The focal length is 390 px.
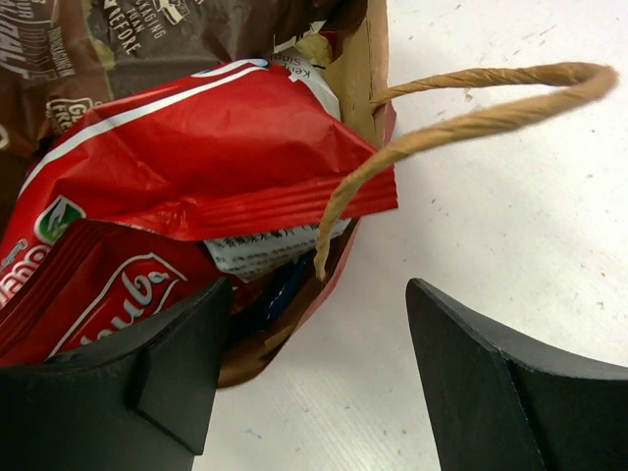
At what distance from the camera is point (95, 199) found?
0.458ft

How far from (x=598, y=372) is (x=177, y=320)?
9.0cm

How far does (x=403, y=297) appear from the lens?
1.126 feet

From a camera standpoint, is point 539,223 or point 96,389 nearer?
point 96,389

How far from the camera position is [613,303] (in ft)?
0.991

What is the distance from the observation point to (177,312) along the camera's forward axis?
10.5cm

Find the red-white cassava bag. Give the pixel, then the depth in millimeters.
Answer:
(205,147), 139 millimeters

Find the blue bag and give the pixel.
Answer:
(278, 291)

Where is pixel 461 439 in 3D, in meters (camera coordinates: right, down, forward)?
(0.033, 0.047, 0.091)

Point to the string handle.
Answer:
(467, 78)

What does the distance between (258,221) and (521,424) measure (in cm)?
10.1

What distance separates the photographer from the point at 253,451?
0.336 metres

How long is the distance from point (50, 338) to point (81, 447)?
115mm

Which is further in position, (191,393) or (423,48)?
(423,48)

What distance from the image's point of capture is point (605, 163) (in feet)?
1.101

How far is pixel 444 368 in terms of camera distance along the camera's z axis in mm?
104

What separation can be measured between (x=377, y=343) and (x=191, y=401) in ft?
0.828

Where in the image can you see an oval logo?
(125, 298)

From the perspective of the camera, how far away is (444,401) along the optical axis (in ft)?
0.343

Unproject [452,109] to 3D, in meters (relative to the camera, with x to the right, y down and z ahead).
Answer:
(0.131, -0.133, 0.385)

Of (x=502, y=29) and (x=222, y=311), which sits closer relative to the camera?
(x=222, y=311)
